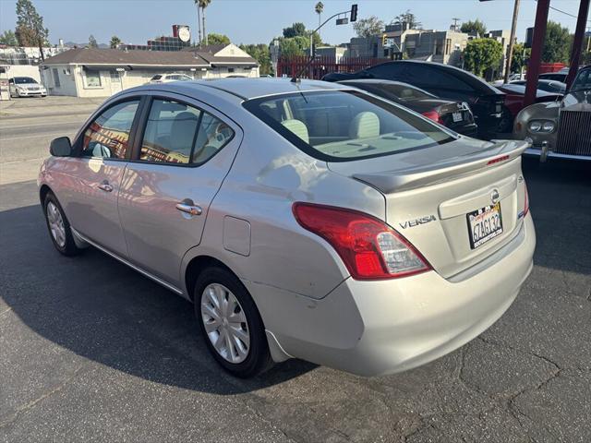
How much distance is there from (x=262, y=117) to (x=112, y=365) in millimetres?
1761

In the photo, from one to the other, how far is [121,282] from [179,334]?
1.12 meters

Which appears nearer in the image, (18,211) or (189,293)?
(189,293)

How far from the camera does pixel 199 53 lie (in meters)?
56.4

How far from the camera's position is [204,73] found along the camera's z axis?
54406 mm

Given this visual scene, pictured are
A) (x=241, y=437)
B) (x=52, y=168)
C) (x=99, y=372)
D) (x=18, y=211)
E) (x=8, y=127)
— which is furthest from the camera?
(x=8, y=127)

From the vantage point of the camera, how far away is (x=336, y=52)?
6638 cm

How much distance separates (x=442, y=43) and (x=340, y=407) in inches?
2867

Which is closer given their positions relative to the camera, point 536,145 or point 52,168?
point 52,168

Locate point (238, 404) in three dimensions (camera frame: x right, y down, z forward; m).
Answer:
(-0.30, 0.98, 2.59)

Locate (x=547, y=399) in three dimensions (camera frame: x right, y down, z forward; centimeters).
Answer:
(133, 94, 256)

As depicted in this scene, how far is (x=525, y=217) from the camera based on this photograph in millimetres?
2949

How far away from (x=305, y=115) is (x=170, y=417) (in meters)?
1.86

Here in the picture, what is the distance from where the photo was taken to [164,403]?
2.62 m

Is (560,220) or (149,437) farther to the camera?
(560,220)

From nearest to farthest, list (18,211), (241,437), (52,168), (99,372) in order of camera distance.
(241,437)
(99,372)
(52,168)
(18,211)

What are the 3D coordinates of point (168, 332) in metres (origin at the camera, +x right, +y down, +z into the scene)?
(-0.88, 0.77, 3.34)

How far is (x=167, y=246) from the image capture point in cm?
304

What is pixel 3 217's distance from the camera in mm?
6258

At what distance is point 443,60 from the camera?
68000 millimetres

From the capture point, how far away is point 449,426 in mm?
2381

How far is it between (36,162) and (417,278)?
10376 mm

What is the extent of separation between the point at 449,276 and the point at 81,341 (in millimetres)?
2434
